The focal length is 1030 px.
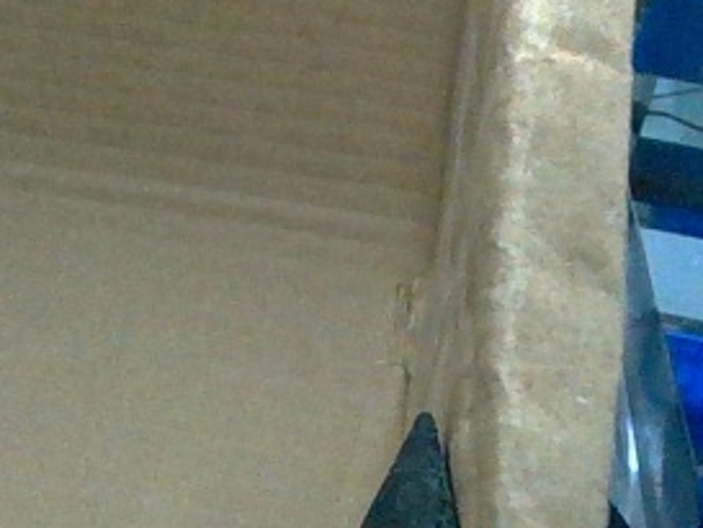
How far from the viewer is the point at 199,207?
272 mm

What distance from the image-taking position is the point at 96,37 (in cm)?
28.8

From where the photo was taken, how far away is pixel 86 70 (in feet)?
0.94

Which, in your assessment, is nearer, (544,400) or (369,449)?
(544,400)

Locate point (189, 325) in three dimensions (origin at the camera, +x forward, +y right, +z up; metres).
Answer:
(0.262, -0.041, -0.015)

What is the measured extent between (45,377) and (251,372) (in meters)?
0.05

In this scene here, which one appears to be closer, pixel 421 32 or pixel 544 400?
pixel 544 400

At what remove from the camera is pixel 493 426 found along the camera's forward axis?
7.6 cm

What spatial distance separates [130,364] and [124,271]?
0.080ft

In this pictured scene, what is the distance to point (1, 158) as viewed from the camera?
27.8cm

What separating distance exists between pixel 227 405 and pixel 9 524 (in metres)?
0.06

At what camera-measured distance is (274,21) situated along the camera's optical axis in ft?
0.94

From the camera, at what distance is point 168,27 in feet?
0.94

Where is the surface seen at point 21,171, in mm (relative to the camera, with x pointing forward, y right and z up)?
(277, -88, 25)

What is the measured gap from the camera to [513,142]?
0.259 ft

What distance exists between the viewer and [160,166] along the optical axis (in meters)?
0.28

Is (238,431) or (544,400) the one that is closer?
(544,400)

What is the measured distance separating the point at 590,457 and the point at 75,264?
0.21 meters

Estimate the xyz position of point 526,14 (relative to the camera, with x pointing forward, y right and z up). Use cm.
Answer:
(8.3, 1.4, 2.0)

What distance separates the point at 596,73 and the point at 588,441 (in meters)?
0.03
